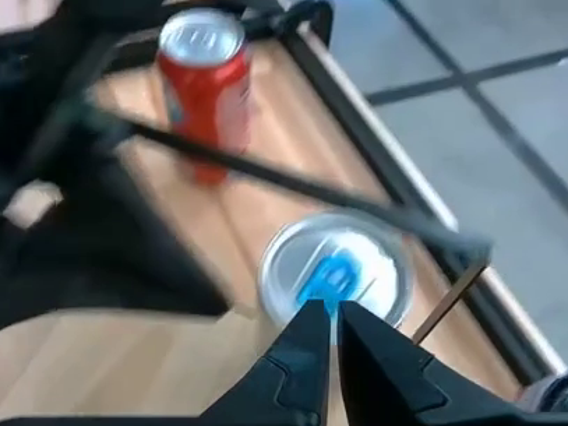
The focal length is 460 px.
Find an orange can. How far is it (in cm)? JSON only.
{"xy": [204, 62], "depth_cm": 29.7}
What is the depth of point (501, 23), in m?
2.08
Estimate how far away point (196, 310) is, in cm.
16.4
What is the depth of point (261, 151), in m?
0.42
